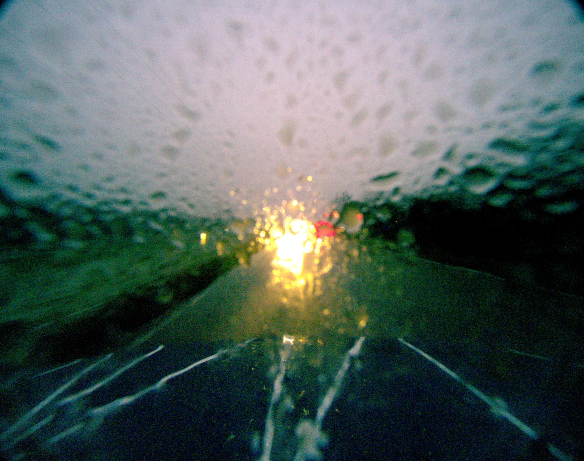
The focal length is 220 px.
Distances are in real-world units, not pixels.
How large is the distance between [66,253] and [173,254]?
2692 cm

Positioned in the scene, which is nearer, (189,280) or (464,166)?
(189,280)

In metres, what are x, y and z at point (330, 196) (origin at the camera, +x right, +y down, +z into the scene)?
(0.45, -0.39, 2.51)

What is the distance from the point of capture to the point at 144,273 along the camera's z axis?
24.9 metres

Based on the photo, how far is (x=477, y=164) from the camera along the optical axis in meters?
13.5

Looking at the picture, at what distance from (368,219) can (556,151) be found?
19989mm

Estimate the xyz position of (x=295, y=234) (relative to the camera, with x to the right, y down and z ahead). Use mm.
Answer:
(432, 537, 26835)

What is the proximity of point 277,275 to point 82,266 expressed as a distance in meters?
37.9

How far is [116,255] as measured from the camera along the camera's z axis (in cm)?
4334

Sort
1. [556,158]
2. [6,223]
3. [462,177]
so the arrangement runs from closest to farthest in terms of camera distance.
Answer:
1. [556,158]
2. [462,177]
3. [6,223]

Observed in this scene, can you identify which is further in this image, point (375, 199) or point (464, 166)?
point (375, 199)

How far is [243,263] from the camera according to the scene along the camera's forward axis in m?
10.6

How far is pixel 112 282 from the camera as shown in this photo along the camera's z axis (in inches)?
825

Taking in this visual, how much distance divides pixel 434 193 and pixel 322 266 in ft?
43.2

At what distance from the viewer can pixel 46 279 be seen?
23.2 meters

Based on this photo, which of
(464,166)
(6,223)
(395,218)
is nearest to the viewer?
(464,166)

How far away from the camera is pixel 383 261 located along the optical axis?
9977 millimetres

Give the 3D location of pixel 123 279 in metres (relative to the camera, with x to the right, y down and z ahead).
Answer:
(-17.48, 5.10, 22.21)

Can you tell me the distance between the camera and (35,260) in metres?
38.3

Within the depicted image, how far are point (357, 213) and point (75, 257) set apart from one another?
52.2 meters

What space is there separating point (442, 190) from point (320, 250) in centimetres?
979

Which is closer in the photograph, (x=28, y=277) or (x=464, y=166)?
(x=464, y=166)

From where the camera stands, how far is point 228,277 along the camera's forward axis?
25.1 ft
